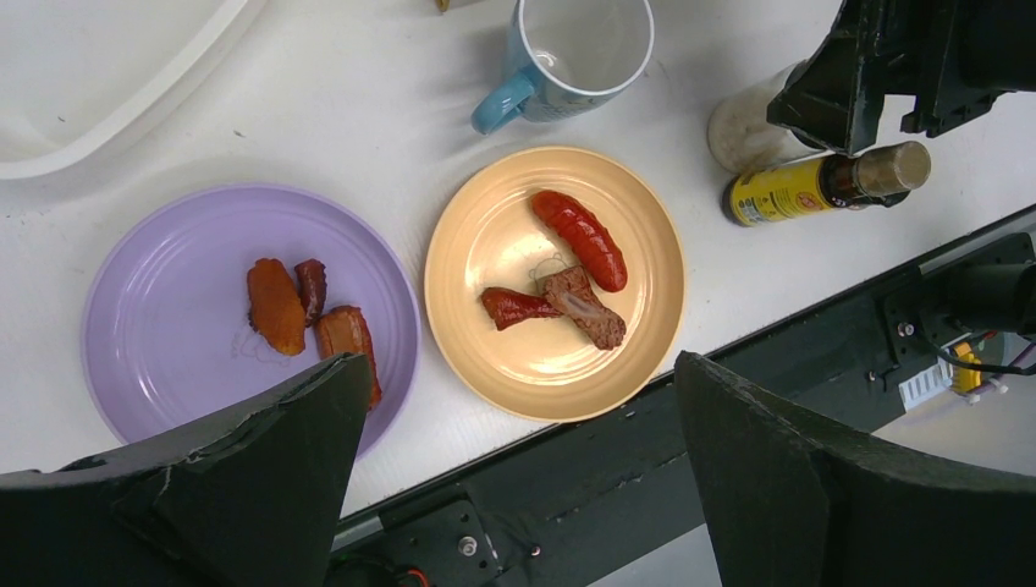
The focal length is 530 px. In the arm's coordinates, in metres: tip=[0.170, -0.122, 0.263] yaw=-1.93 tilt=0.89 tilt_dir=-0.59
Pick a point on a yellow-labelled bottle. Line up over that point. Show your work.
Yellow-labelled bottle: pixel (832, 182)
Where the gripper would land: (437, 320)
Offset right in the picture ≈ 0.245 m
Offset up in the picture ≈ 0.091 m
Picture right, in the arm's axes = (cos(yaw), sin(yaw)) = (cos(-1.93), sin(-1.93)) = (-0.352, -0.936)
Picture up, in the arm's axes = (-sin(yaw), cos(yaw)) = (0.936, -0.352)
Move = offset right × picture right + offset up × picture up = 0.245 × (-0.352, -0.936) + 0.091 × (0.936, -0.352) = (-0.001, -0.261) m
Goal = tip + move = (0.170, -0.122) + (-0.001, -0.261) = (0.169, -0.383) m
Length of the move = √((-0.001)² + (-0.261)²) = 0.261 m
Already lined up (within 0.02 m)? 0.261 ≥ 0.02, so no
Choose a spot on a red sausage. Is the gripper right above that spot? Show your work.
Red sausage: pixel (558, 210)
Where the gripper would land: (437, 320)
Offset right in the picture ≈ 0.087 m
Offset up in the picture ≈ 0.079 m
Picture right, in the arm's axes = (cos(yaw), sin(yaw)) = (cos(-1.93), sin(-1.93)) = (-0.352, -0.936)
Picture up, in the arm's axes = (-sin(yaw), cos(yaw)) = (0.936, -0.352)
Move = offset right × picture right + offset up × picture up = 0.087 × (-0.352, -0.936) + 0.079 × (0.936, -0.352) = (0.043, -0.109) m
Goal = tip + move = (0.170, -0.122) + (0.043, -0.109) = (0.213, -0.231) m
Length of the move = √(0.043² + (-0.109)²) = 0.117 m
Lined up (within 0.02 m)? 0.117 ≥ 0.02, so no
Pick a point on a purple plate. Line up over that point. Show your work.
Purple plate: pixel (177, 360)
Where the gripper would land: (437, 320)
Offset right in the picture ≈ -0.164 m
Offset up in the picture ≈ -0.024 m
Picture right, in the arm's axes = (cos(yaw), sin(yaw)) = (cos(-1.93), sin(-1.93)) = (-0.352, -0.936)
Picture up, in the arm's axes = (-sin(yaw), cos(yaw)) = (0.936, -0.352)
Move = offset right × picture right + offset up × picture up = -0.164 × (-0.352, -0.936) + (-0.024) × (0.936, -0.352) = (0.035, 0.162) m
Goal = tip + move = (0.170, -0.122) + (0.035, 0.162) = (0.205, 0.040) m
Length of the move = √(0.035² + 0.162²) = 0.166 m
Already lined up (within 0.02 m)? 0.166 ≥ 0.02, so no
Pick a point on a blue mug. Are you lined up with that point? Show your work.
Blue mug: pixel (580, 42)
Where the gripper would land: (437, 320)
Offset right in the picture ≈ 0.097 m
Offset up in the picture ≈ 0.192 m
Picture right, in the arm's axes = (cos(yaw), sin(yaw)) = (cos(-1.93), sin(-1.93)) = (-0.352, -0.936)
Picture up, in the arm's axes = (-sin(yaw), cos(yaw)) = (0.936, -0.352)
Move = offset right × picture right + offset up × picture up = 0.097 × (-0.352, -0.936) + 0.192 × (0.936, -0.352) = (0.146, -0.158) m
Goal = tip + move = (0.170, -0.122) + (0.146, -0.158) = (0.316, -0.280) m
Length of the move = √(0.146² + (-0.158)²) = 0.215 m
Lined up (within 0.02 m)? 0.215 ≥ 0.02, so no
